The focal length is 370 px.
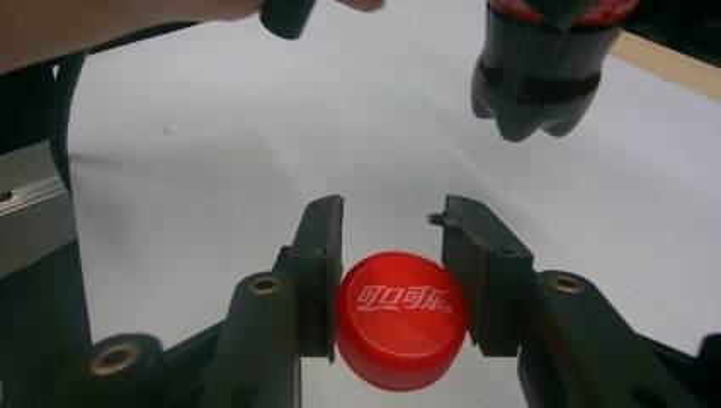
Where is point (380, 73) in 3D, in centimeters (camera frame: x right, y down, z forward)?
(2.0, -13.1, 37.4)

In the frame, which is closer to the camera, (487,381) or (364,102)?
(487,381)

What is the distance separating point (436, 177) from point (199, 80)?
0.901ft

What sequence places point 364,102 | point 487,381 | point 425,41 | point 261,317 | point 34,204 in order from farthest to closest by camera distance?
point 34,204 → point 425,41 → point 364,102 → point 487,381 → point 261,317

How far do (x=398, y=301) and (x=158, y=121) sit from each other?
34.9 cm

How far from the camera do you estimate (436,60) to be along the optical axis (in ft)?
1.255

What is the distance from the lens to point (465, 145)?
0.300 meters

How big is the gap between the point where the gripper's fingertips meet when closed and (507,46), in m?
0.112

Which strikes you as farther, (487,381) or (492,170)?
(492,170)

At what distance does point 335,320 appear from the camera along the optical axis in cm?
7.8

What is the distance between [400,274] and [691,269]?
9.20 inches

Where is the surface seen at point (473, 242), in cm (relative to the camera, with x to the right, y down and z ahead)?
(2.4, 0.8, 7.8)

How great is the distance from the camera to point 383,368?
7.1 cm

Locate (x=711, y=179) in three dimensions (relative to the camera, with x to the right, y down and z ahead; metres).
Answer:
(0.249, -0.017, 0.260)

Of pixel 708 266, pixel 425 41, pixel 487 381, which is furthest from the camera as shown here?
pixel 425 41

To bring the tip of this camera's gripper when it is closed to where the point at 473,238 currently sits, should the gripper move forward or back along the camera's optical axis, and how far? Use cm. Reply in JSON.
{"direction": "back", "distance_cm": 3.4}

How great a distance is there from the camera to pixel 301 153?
1.007ft

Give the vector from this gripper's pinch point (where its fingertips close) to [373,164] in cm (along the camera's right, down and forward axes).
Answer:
(0.2, -3.8, 18.1)

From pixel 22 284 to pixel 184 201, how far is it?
158 millimetres

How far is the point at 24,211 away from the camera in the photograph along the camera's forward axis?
1048 mm

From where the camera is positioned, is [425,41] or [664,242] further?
[425,41]

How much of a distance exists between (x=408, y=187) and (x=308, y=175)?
0.079 metres

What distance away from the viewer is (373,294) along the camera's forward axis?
0.079m

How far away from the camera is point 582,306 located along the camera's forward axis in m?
0.061

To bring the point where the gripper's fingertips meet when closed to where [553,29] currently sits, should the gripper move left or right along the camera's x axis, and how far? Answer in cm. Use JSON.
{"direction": "right", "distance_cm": 7.0}

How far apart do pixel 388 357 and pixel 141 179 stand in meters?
0.297

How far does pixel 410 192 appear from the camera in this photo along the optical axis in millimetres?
272
